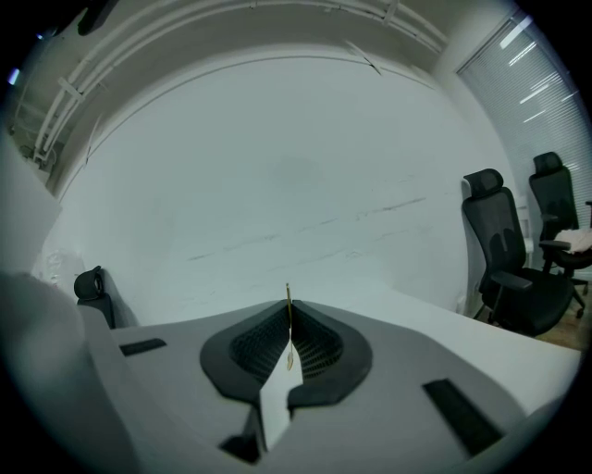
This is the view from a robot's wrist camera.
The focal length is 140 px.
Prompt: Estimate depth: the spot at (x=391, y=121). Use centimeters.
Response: 53.5 cm, roughly.

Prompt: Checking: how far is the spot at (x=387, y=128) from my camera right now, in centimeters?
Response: Maybe 52.7 cm.

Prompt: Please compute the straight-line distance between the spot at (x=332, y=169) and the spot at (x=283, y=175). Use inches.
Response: Around 7.2 in, point to point.

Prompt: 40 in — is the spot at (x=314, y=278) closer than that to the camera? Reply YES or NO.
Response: YES

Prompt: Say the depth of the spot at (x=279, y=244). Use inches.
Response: Looks like 17.9 in.

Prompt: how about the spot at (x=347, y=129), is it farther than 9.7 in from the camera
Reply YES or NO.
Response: YES

